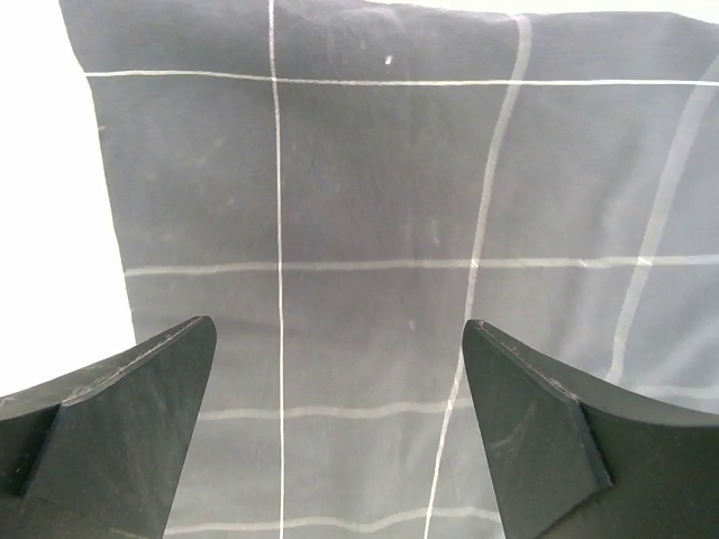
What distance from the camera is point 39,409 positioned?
7.1 cm

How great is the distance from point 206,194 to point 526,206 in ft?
0.503

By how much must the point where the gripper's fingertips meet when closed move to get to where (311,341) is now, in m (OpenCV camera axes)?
(-0.017, 0.017, 0.083)

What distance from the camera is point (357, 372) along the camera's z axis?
0.796ft

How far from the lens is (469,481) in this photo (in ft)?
0.924

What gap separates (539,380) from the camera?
0.297 ft

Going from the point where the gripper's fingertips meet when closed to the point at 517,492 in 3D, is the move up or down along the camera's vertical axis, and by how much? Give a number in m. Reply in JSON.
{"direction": "down", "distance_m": 0.033}

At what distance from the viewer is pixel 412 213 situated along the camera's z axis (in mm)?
212

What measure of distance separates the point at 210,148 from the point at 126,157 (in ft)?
0.122

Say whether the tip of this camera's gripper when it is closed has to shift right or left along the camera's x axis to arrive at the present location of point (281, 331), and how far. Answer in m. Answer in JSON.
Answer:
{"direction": "left", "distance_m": 0.032}

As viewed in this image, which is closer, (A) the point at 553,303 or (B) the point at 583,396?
(B) the point at 583,396

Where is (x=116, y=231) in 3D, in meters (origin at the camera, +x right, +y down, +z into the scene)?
(-0.111, -0.021, 0.203)

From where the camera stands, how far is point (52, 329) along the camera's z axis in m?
0.218

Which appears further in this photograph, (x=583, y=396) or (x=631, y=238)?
(x=631, y=238)

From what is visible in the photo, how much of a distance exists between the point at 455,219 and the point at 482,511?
0.206 m

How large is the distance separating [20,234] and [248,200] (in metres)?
0.106

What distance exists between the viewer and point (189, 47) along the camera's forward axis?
0.177 m

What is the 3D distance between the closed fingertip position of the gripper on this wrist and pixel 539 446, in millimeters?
77

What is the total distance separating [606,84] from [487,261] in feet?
0.315

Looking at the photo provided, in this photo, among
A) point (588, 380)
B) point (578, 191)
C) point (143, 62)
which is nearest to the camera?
point (588, 380)

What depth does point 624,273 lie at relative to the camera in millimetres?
235

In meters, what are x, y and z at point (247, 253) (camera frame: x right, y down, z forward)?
(-0.051, -0.011, 0.211)

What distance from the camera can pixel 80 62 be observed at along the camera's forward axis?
17.6cm

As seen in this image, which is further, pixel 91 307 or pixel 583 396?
pixel 91 307

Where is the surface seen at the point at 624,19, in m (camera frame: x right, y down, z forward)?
(0.117, -0.111, 0.188)

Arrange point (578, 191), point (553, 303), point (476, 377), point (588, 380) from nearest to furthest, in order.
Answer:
1. point (588, 380)
2. point (476, 377)
3. point (578, 191)
4. point (553, 303)

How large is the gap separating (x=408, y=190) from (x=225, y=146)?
85 mm
